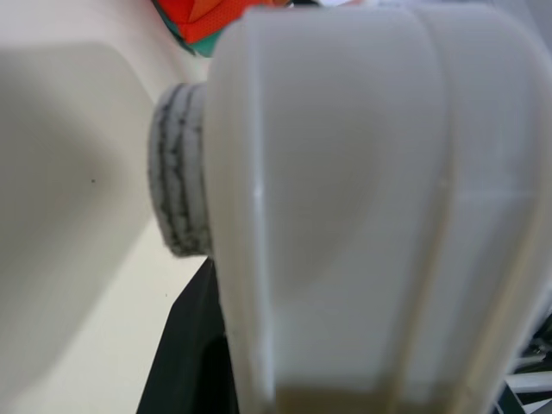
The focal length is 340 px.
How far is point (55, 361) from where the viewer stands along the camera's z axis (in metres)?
0.116

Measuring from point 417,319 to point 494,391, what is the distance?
0.023 meters

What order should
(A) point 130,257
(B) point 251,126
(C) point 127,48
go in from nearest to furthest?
(B) point 251,126, (A) point 130,257, (C) point 127,48

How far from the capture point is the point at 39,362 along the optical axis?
11.1 centimetres

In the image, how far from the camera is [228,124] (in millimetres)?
52

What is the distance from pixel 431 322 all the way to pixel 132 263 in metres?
0.133

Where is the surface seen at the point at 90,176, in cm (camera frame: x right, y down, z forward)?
(-8.2, -1.4, 14.9)

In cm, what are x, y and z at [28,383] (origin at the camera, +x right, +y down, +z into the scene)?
(-7.9, 5.6, 10.7)

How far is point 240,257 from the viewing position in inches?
2.21

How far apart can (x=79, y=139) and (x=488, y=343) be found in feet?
0.543

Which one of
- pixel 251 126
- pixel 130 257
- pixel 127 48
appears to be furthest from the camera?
pixel 127 48

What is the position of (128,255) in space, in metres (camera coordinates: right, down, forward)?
(-0.067, 0.022, 0.155)

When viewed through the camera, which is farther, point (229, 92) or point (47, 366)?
point (47, 366)

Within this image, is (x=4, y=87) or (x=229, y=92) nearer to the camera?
(x=229, y=92)

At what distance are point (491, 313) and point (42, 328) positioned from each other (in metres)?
0.132

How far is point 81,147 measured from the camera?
15.1 cm

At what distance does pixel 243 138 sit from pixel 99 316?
0.119 meters

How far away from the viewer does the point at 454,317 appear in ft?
0.201

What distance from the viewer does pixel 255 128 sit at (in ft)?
0.168

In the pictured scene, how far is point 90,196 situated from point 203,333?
108 mm

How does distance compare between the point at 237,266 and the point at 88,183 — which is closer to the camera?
the point at 237,266

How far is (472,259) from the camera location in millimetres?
57

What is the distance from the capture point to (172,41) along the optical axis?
29.3 centimetres
